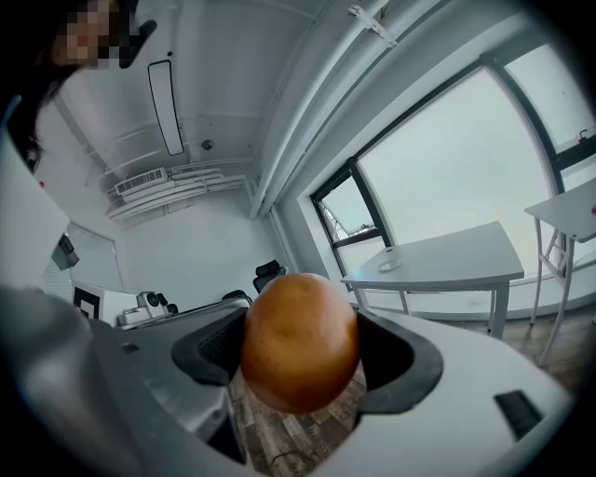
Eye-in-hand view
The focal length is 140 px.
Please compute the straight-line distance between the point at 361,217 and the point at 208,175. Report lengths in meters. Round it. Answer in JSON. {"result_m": 2.6}
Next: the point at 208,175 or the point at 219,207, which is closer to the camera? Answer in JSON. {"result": "point at 208,175"}
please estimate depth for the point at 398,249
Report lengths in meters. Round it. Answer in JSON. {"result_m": 0.9}
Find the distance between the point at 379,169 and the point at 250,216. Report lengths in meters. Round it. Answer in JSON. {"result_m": 2.4}
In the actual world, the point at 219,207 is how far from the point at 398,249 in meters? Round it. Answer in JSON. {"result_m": 2.9}
